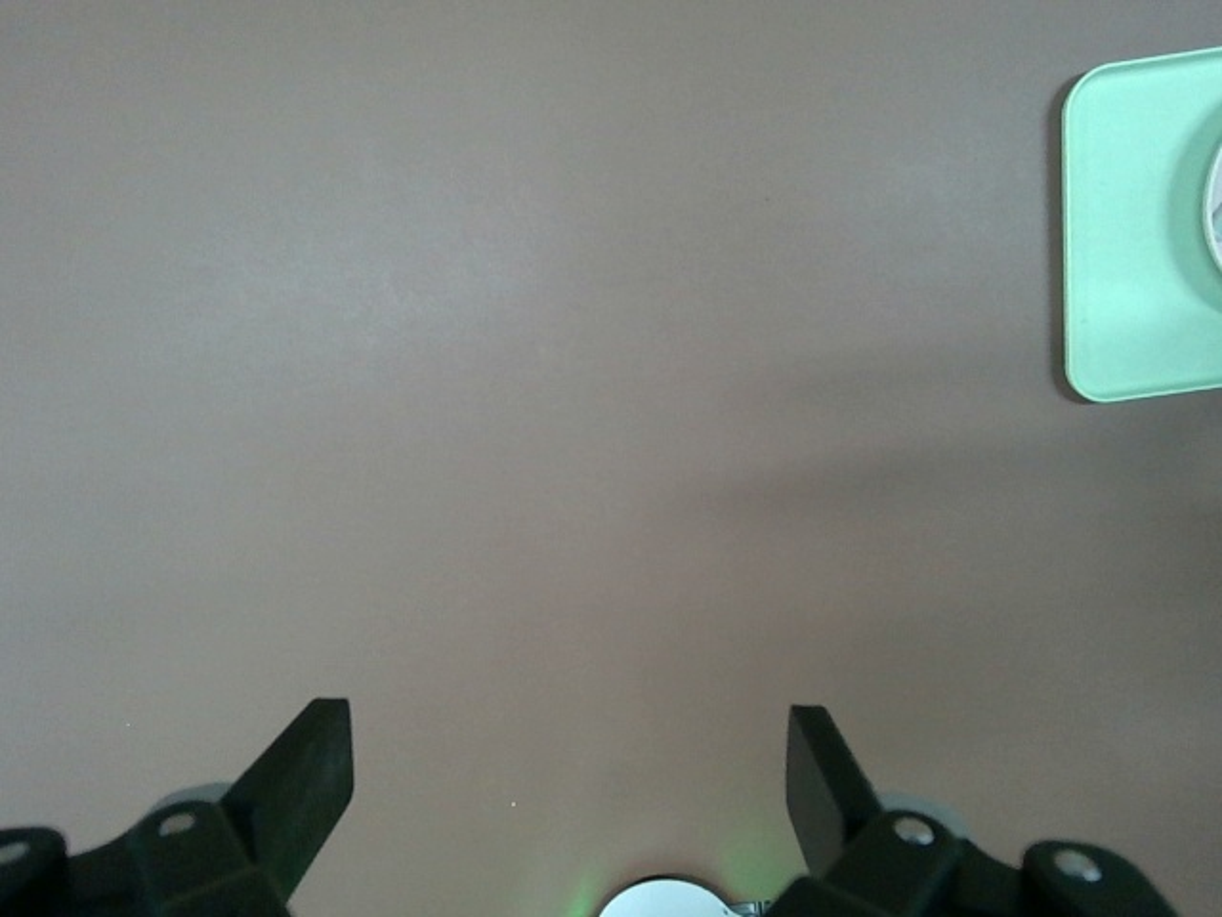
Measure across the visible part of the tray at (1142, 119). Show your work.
Physical size ≈ 26.5 cm
Edge pixels: (1141, 60), (1141, 396)
Apparent size = 396 - 60 = 336 px
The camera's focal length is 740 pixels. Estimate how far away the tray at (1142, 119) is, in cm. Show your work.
Distance from the camera = focal length · physical size / apparent size = 740 · 26.5 / 336 = 58.4 cm
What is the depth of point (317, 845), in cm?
13.7
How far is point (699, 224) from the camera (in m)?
0.604
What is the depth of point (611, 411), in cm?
63.4
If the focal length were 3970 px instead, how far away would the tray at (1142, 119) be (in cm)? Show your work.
Distance from the camera = focal length · physical size / apparent size = 3970 · 26.5 / 336 = 313.1 cm
